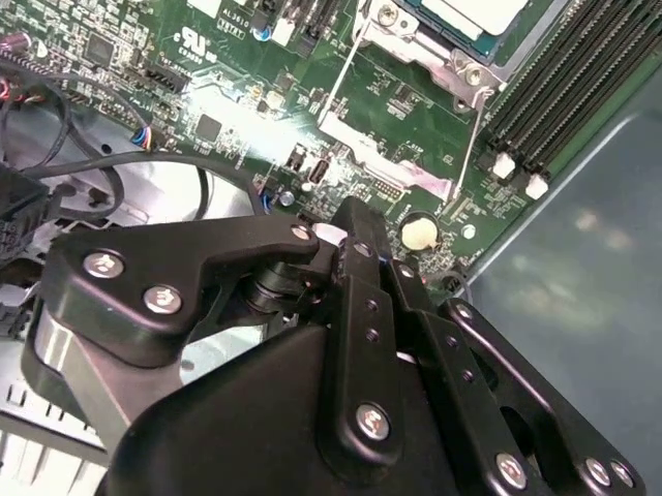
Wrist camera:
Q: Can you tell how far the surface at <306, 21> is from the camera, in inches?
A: Maybe 6.9 inches.
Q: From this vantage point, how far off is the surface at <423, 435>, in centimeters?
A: About 7.7 centimeters.
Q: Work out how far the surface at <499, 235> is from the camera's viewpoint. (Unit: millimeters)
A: Maybe 229 millimeters.
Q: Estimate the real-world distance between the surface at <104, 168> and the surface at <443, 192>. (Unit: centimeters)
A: I'd say 17.6 centimeters.
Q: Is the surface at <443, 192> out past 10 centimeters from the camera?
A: Yes.
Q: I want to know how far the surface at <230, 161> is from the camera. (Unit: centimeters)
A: About 21.7 centimeters from the camera.
